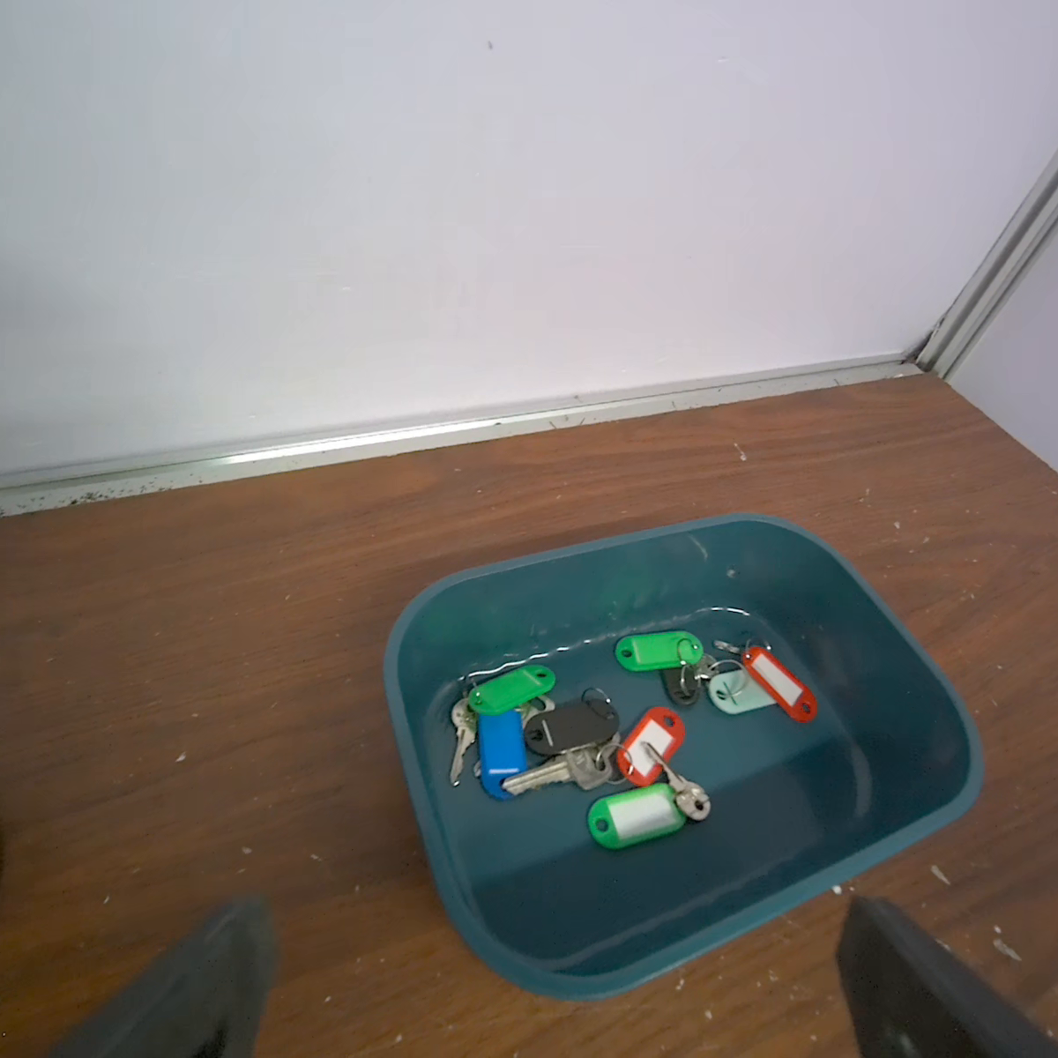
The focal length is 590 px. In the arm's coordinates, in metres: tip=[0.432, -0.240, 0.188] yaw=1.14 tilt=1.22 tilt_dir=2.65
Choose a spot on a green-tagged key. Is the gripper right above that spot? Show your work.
Green-tagged key: pixel (521, 685)
Spot straight below the gripper: (469, 1050)
Offset right in the picture: about 0.014 m
Offset up in the picture: about 0.141 m
Picture right, in the arm's axes = (cos(yaw), sin(yaw)) = (cos(1.14), sin(1.14)) = (0.418, 0.909)
Picture up, in the arm's axes = (-sin(yaw), cos(yaw)) = (-0.909, 0.418)
Move = offset right * picture right + offset up * picture up = 0.014 * (0.418, 0.909) + 0.141 * (-0.909, 0.418) = (-0.122, 0.072) m
Goal = tip + move = (0.432, -0.240) + (-0.122, 0.072) = (0.310, -0.168) m
Length of the move = sqrt((-0.122)^2 + 0.072^2) = 0.142 m
Lined up (within 0.02 m)? 0.142 >= 0.02, so no
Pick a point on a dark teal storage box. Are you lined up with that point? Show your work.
Dark teal storage box: pixel (580, 920)
Spot straight below the gripper: (469, 1050)
Offset right in the picture: about 0.043 m
Offset up in the picture: about 0.043 m
Picture right, in the arm's axes = (cos(yaw), sin(yaw)) = (cos(1.14), sin(1.14)) = (0.418, 0.909)
Picture up, in the arm's axes = (-sin(yaw), cos(yaw)) = (-0.909, 0.418)
Move = offset right * picture right + offset up * picture up = 0.043 * (0.418, 0.909) + 0.043 * (-0.909, 0.418) = (-0.021, 0.057) m
Goal = tip + move = (0.432, -0.240) + (-0.021, 0.057) = (0.411, -0.183) m
Length of the move = sqrt((-0.021)^2 + 0.057^2) = 0.061 m
Lined up (within 0.02 m)? 0.061 >= 0.02, so no
